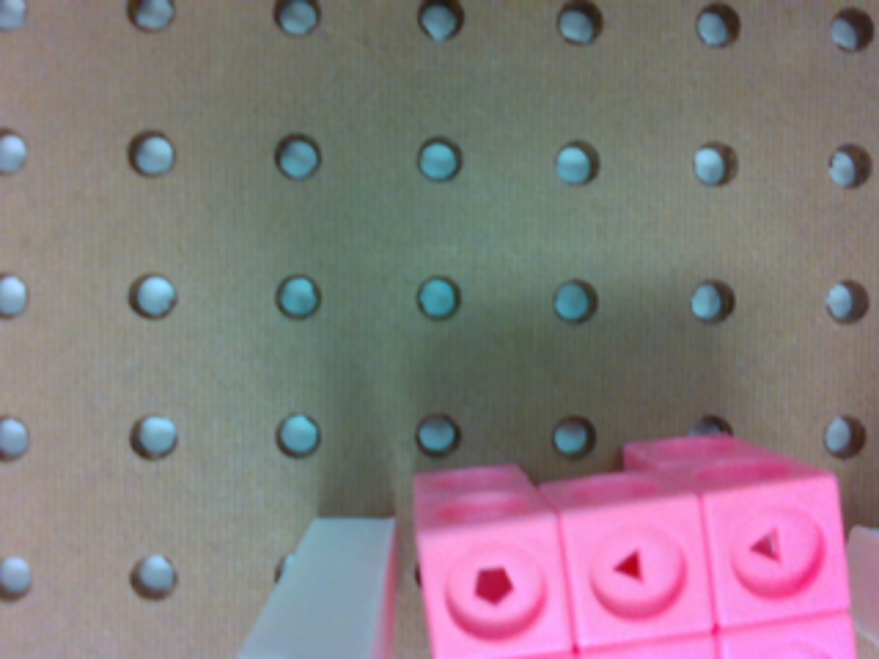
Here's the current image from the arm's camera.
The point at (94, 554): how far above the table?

It's 0 mm up.

